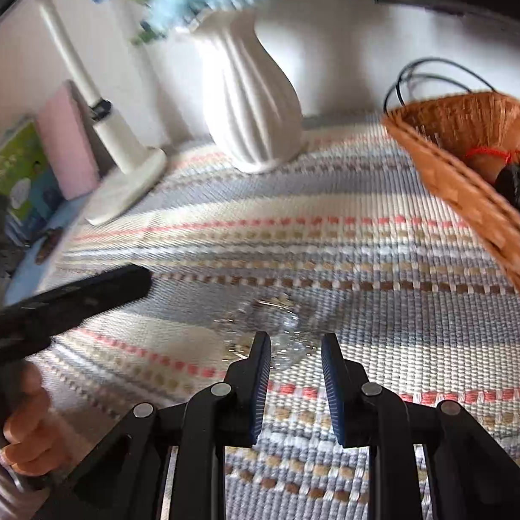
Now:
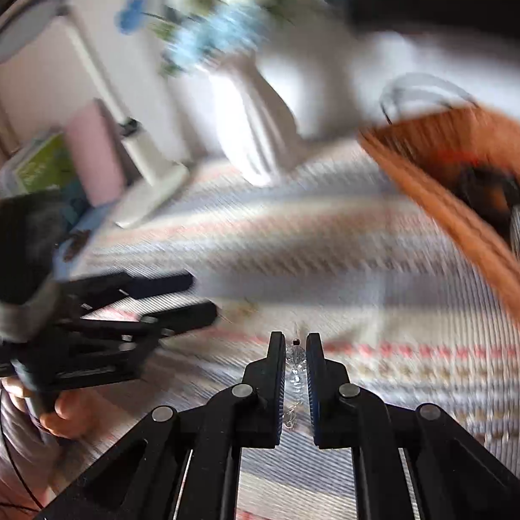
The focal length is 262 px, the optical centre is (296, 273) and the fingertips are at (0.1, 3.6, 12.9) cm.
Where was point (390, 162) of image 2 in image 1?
[423, 148]
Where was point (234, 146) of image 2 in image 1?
[223, 127]
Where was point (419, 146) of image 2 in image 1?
[446, 134]
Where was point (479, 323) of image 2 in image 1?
[513, 357]
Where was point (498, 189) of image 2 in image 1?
out of view
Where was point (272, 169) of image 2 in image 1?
[267, 156]
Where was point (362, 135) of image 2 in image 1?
[386, 116]
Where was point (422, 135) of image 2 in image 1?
[450, 122]
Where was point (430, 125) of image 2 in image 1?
[459, 110]
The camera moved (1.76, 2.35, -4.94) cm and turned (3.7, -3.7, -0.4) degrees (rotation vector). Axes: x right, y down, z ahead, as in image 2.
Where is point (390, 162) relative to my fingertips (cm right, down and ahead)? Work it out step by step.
Match in image 1: (423, 148)
Lens distortion: too large to triangulate
Depth by eye ~ 17.5 cm
Right of the camera ~ 7.1 cm
Down from the camera ~ -8.4 cm
From the fingertips = (right, down, depth) - fingertips = (7.1, -8.4, 17.5) - (0.1, 3.6, 12.9) = (7.0, -12.0, 4.6) cm
If I closed now, would that point be between the fingertips? no
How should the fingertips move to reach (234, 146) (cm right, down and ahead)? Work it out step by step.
Match in image 1: (223, 127)
Lens distortion: too large to triangulate
Depth by eye ~ 26.9 cm
Right of the camera ~ -7.0 cm
Down from the camera ~ -14.6 cm
From the fingertips = (right, down, depth) - fingertips = (-7.0, -14.6, 26.9) - (0.1, 3.6, 12.9) = (-7.1, -18.2, 14.0) cm
If I closed now, would that point be between the fingertips? no
